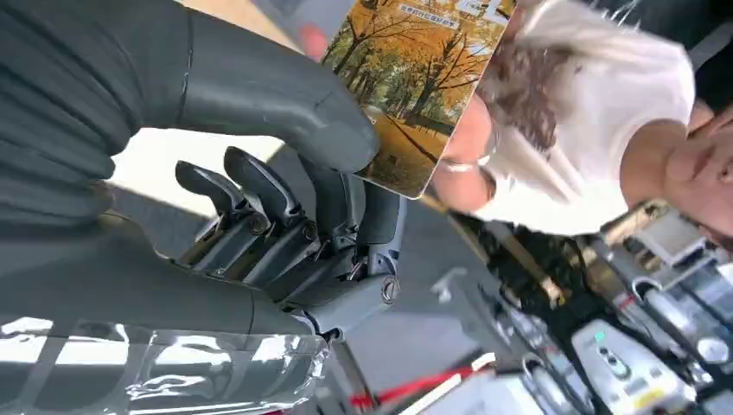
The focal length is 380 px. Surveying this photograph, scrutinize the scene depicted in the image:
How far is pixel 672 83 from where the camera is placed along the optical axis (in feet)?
1.790

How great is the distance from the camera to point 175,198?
53.4 centimetres

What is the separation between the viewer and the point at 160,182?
500mm
